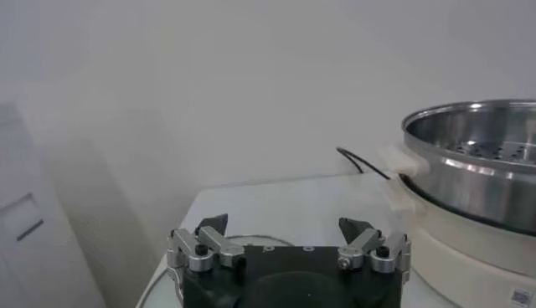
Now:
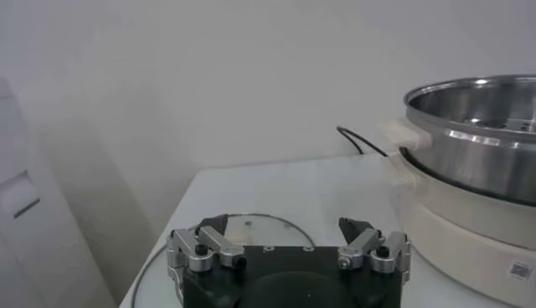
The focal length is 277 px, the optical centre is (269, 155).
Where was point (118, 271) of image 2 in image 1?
[117, 291]
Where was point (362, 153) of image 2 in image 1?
[361, 172]
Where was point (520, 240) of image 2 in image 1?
[519, 268]
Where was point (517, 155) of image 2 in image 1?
[512, 185]
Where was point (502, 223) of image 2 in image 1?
[500, 251]
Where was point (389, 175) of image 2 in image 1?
[388, 199]
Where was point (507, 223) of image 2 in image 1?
[505, 250]
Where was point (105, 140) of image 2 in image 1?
[107, 160]
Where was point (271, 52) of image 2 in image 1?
[272, 74]
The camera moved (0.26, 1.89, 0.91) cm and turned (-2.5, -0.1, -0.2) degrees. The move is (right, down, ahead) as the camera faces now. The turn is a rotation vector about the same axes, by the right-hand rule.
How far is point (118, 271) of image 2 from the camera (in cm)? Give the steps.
Match in image 1: (117, 291)
Lens distortion: small
With the camera's turn undone = (117, 291) rotated by (2.5, 0.1, 0.2) degrees = (120, 276)
Parallax in y = 276 - 271 = 5 px, too small to triangulate
Estimated depth ≈ 92.7 cm
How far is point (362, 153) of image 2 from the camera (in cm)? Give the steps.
Match in image 1: (361, 172)
Lens distortion: small
With the camera's turn undone = (361, 172) rotated by (2.5, 0.1, 0.2) degrees = (361, 160)
Parallax in y = 160 - 153 = 7 px, too small to triangulate
Estimated depth ≈ 74.7 cm
